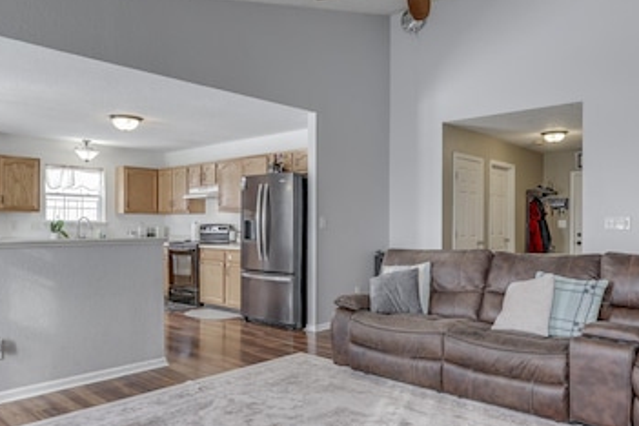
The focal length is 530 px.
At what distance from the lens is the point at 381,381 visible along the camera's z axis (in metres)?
3.87

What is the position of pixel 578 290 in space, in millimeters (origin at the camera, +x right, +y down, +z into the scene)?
(1725, 519, 3481)

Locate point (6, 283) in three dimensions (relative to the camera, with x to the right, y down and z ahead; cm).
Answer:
(-210, 47, 352)

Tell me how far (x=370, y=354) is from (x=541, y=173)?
5798mm

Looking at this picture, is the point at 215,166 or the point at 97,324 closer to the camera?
the point at 97,324

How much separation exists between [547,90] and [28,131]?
6.26m

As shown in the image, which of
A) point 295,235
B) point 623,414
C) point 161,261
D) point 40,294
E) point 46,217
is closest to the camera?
point 623,414

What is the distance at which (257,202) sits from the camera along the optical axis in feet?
20.0

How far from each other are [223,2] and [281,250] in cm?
257

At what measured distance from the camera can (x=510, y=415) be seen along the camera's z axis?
124 inches

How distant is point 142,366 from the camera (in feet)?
13.6

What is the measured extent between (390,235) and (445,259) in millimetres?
2060

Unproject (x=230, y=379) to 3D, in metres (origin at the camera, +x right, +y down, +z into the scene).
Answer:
(-0.66, 1.25, 3.89)

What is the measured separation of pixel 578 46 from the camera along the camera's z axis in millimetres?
5003

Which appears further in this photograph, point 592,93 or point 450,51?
point 450,51

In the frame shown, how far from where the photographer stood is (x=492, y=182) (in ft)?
23.3

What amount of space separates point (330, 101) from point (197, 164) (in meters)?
2.93

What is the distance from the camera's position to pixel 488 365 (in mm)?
3307

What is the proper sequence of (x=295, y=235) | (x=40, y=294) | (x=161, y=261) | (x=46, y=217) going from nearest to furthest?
(x=40, y=294), (x=161, y=261), (x=295, y=235), (x=46, y=217)

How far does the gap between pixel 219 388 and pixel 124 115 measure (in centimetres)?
348

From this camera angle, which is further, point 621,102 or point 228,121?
point 228,121

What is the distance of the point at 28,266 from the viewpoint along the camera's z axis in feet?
11.9

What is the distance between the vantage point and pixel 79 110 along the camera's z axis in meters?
5.61
